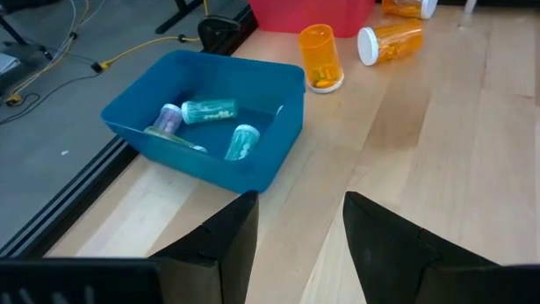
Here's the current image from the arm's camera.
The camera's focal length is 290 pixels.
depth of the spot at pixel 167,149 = 26.9 centimetres.
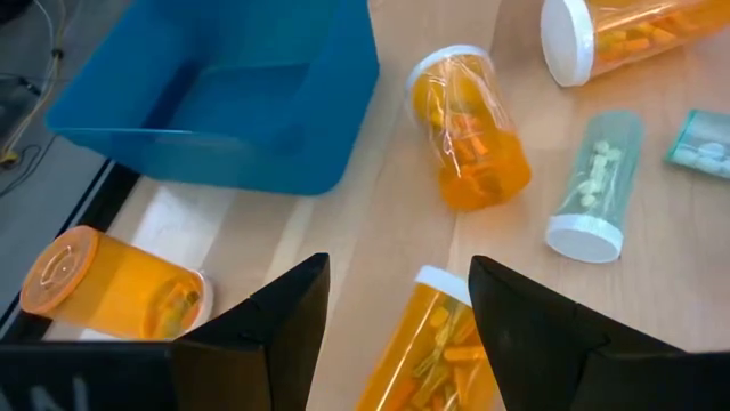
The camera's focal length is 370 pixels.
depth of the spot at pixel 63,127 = 23.1 centimetres.
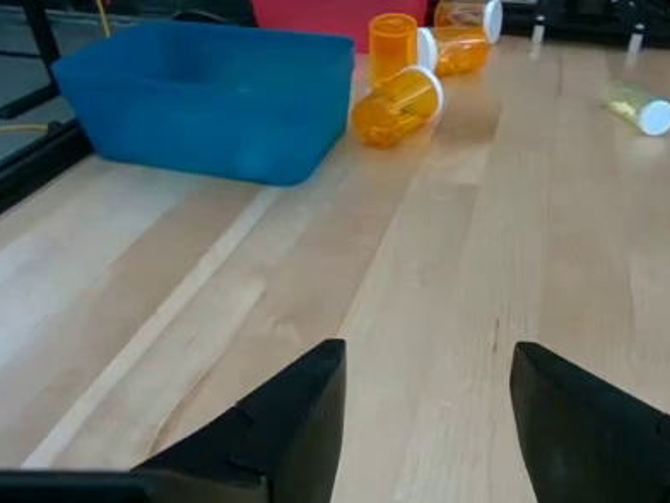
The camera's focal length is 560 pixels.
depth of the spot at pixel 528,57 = 59.2 centimetres.
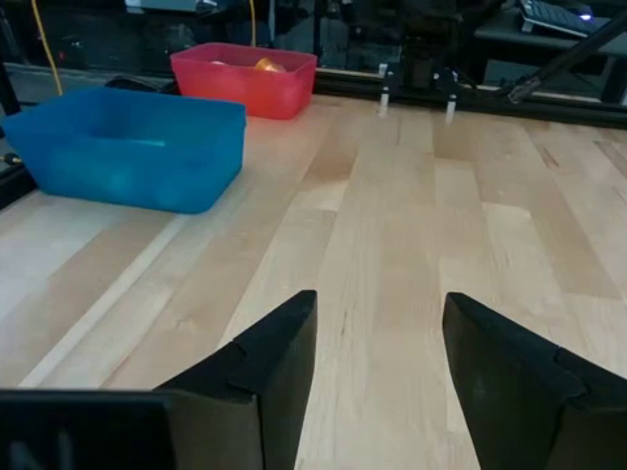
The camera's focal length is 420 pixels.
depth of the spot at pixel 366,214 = 40.4 centimetres.
